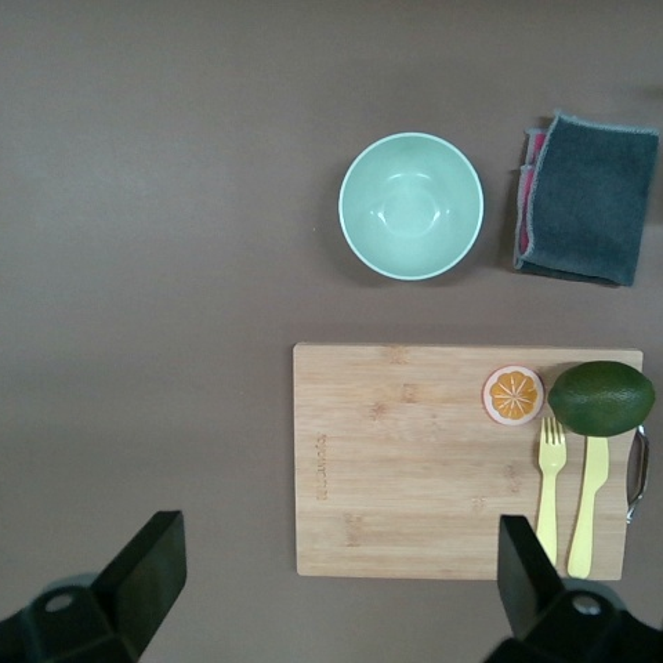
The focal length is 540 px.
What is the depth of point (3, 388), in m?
0.53
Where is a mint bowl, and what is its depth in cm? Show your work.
Pixel: (410, 196)
Opposite edges: (410, 133), (410, 279)
Apparent span = 279 - 133 = 146 px
Real span ≈ 12.1 cm
Distance from the camera = focal length * real span / apparent span = 540 * 12.1 / 146 = 44.8 cm
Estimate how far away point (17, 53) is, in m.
0.48
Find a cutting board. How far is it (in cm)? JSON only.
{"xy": [408, 473], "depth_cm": 52.2}
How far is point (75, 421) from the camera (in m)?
0.53
